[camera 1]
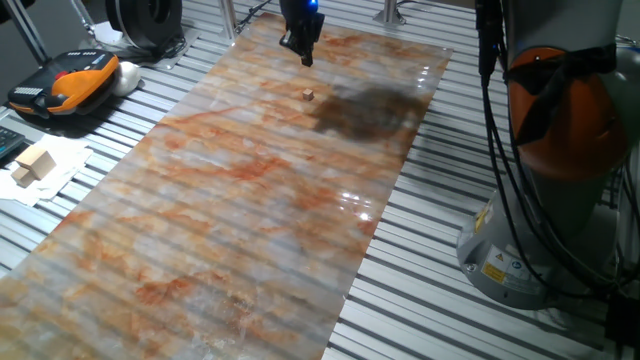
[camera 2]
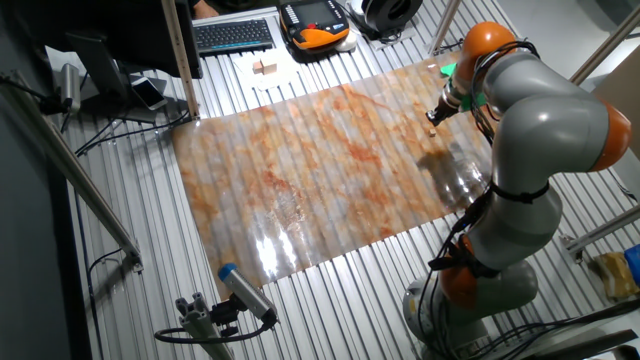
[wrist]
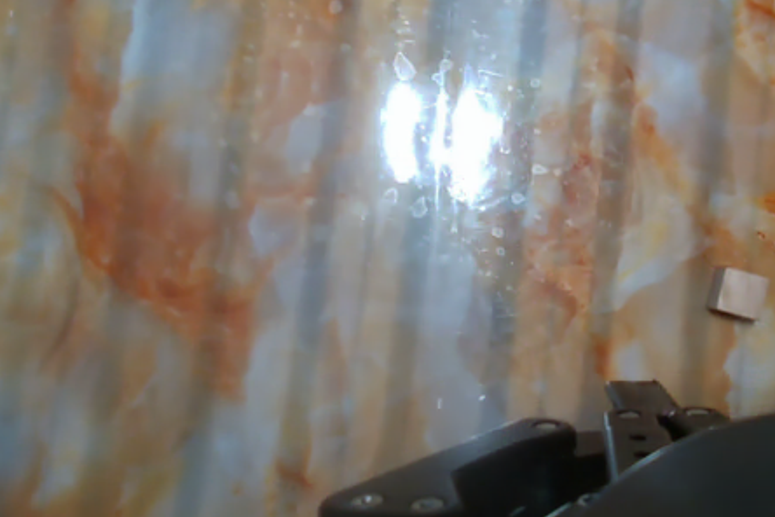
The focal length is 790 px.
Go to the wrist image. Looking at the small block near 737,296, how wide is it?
2.3cm
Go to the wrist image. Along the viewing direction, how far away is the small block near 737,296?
35.1cm
